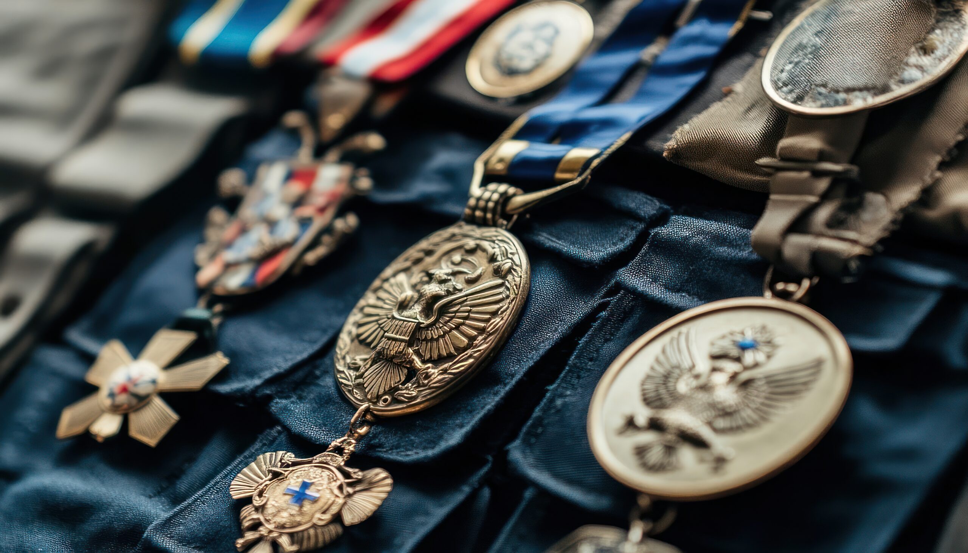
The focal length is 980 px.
| range to the cross-shaped medal located at x=138, y=388 | 18.8 cm |
| the surface at x=195, y=32 depth estimate | 26.1 cm |
| the surface at x=81, y=188 ↔ the surface at x=195, y=32 distance | 5.3 cm |
| camera-to-cream oval medal located at x=718, y=398 distance | 14.0 cm |
